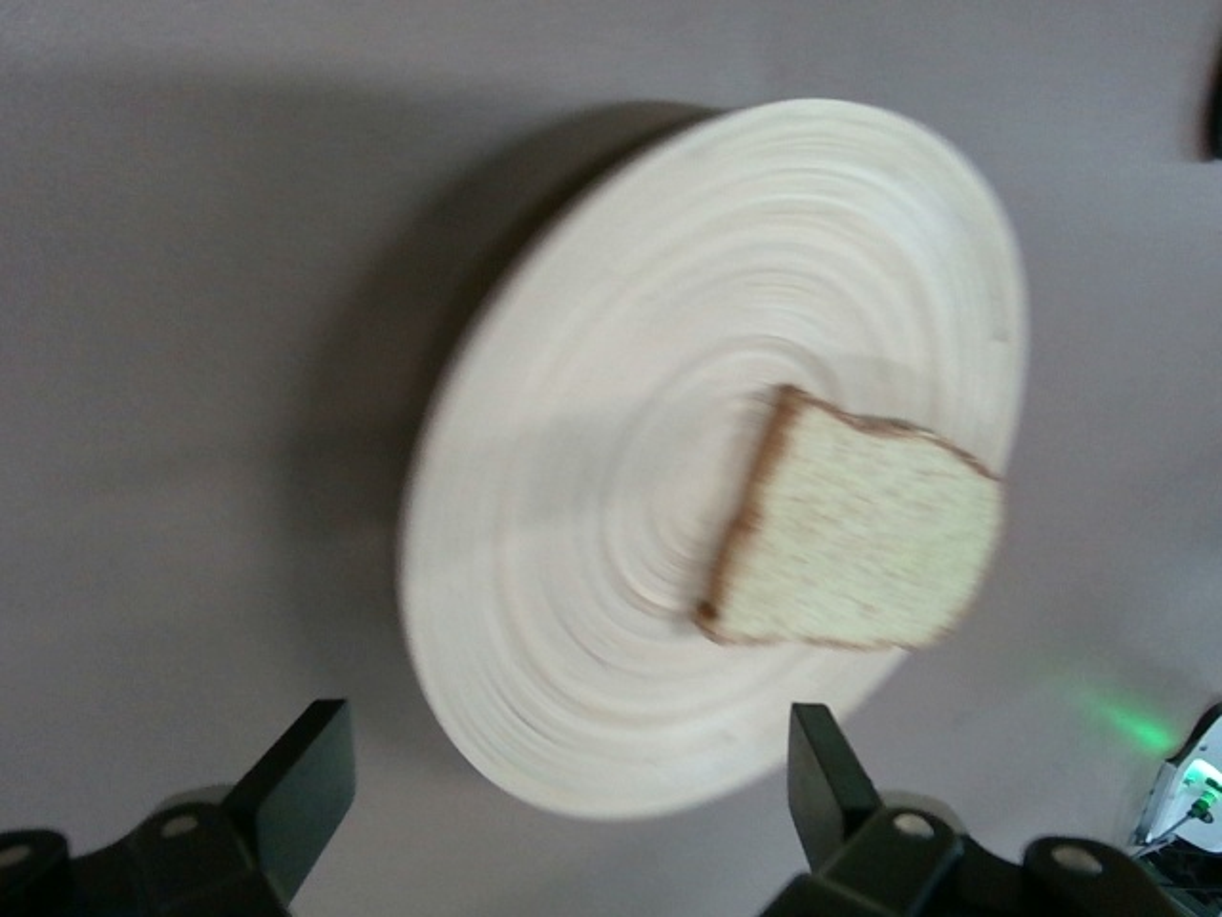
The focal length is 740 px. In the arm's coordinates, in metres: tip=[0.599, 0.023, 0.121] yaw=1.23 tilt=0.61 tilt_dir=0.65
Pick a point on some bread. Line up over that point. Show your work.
Bread: pixel (860, 545)
Where the gripper would land: (437, 563)
Gap right in the picture ≈ 0.195 m
Gap up in the picture ≈ -0.051 m (measured in the arm's xy plane; from this camera angle, the point appears above the landing spot)
Picture right, in the arm's axes = (cos(yaw), sin(yaw)) = (cos(1.23), sin(1.23)) = (0.334, 0.942)
Picture up, in the arm's axes = (-sin(yaw), cos(yaw)) = (-0.942, 0.334)
Move = gap right · picture right + gap up · picture up = 0.195 · (0.334, 0.942) + (-0.051) · (-0.942, 0.334) = (0.113, 0.167) m
New position = tip + move = (0.599, 0.023) + (0.113, 0.167) = (0.712, 0.190) m
Length of the move = √(0.113² + 0.167²) = 0.202 m
Lined up before moving (within 0.02 m)? 0.202 ≥ 0.02, so no
